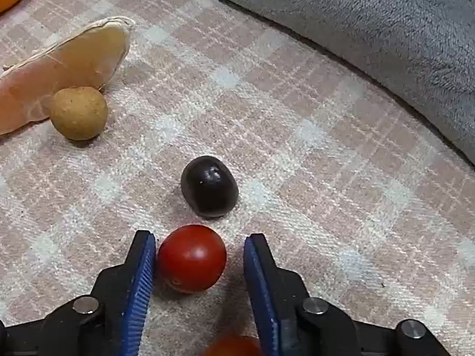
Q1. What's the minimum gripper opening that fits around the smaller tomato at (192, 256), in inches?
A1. 0.9in.

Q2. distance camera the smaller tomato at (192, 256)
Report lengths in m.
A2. 0.105m.

